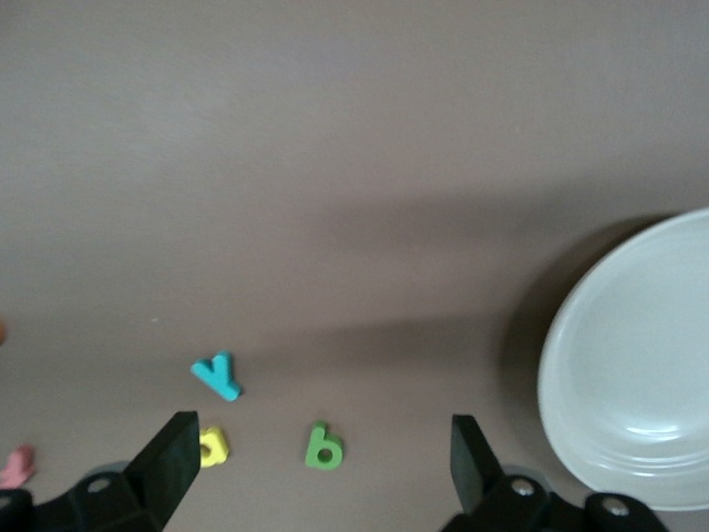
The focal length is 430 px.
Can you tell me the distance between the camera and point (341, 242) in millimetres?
261

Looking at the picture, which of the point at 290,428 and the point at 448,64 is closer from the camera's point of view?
the point at 448,64

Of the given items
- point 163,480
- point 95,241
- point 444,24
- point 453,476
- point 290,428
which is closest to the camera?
point 163,480

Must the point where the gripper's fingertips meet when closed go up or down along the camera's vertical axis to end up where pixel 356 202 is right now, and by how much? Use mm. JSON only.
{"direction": "up", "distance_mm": 99}

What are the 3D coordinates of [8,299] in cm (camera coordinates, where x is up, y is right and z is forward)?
(-2.0, -22.3, 27.2)

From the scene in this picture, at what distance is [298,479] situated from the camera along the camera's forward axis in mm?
303

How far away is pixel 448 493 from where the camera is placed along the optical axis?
304 mm

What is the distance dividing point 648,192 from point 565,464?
17.5 cm

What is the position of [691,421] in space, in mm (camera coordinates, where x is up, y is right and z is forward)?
(-103, 224, 284)

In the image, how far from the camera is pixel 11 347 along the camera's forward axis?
28.0 cm

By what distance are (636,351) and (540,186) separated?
0.124 meters

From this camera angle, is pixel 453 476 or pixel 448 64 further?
pixel 448 64

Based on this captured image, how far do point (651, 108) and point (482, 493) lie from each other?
0.238m

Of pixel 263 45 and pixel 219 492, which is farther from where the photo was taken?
pixel 219 492

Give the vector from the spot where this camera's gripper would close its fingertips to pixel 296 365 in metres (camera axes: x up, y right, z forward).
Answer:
(-0.004, -0.029, 0.117)

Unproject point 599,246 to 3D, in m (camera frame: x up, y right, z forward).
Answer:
(0.013, 0.148, 0.259)

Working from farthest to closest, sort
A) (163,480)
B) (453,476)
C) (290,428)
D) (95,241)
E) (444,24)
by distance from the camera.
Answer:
(290,428), (95,241), (444,24), (453,476), (163,480)

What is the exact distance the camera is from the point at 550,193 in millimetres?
252

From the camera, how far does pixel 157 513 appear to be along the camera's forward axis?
0.117 metres

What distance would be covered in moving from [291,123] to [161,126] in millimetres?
76

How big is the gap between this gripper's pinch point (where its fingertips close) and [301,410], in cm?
13.3

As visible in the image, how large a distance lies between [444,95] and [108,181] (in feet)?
0.666

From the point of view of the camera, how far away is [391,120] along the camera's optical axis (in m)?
0.243

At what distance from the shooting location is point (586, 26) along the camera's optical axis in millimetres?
231

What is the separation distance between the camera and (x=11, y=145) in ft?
0.817

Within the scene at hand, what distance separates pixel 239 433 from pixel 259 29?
25.4cm

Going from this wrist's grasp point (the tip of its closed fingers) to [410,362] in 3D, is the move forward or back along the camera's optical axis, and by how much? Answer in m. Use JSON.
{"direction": "forward", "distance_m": 0.116}
